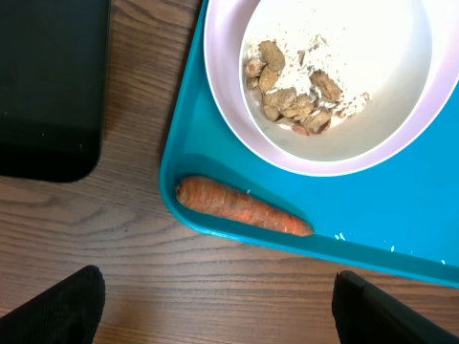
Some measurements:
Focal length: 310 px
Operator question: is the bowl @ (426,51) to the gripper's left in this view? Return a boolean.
false
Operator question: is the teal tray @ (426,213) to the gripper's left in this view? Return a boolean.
false
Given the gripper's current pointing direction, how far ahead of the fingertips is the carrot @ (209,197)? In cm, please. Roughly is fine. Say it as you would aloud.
thirteen centimetres
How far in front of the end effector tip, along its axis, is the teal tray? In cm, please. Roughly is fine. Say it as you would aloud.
seventeen centimetres
